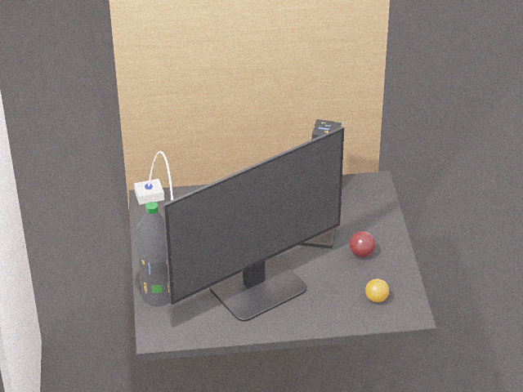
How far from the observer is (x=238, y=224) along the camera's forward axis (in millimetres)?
3246

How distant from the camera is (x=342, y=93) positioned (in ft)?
12.723

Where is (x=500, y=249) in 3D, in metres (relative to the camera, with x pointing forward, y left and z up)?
(4.453, -0.822, -0.184)

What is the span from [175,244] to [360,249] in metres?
0.588

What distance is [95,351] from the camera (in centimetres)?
409.6

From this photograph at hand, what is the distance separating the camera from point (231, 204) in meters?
3.191

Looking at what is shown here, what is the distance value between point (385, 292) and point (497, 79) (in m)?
2.094

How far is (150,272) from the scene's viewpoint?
3.317 meters

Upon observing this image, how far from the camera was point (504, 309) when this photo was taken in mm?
4228

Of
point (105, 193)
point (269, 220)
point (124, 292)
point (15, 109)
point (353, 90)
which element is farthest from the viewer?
point (15, 109)

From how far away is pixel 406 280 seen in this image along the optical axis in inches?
136.43

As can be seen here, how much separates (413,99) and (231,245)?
2.041 m

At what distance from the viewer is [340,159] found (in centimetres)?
334.4

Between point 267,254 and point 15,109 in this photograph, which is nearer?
point 267,254

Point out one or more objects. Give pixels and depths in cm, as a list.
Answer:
- bottle (153, 257): 328.3 cm
- ball (362, 244): 349.0 cm

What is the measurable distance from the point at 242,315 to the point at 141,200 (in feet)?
1.782

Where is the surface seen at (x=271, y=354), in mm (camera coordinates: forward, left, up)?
(4084, -32, -499)

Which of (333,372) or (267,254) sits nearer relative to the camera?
(267,254)
